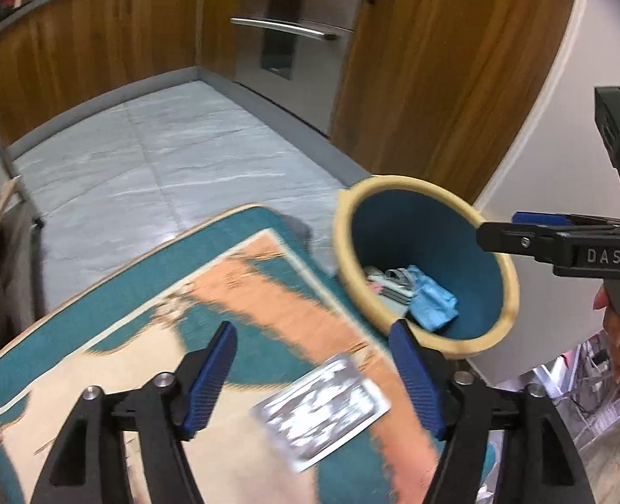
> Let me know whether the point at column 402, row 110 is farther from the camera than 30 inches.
no
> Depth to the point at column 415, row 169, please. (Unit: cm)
about 53.4 centimetres
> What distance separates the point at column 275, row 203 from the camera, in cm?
about 67.6 centimetres
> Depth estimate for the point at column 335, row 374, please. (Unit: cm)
about 21.0 centimetres
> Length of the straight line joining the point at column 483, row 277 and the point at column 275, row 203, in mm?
about 506 millimetres
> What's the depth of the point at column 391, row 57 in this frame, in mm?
about 435 millimetres
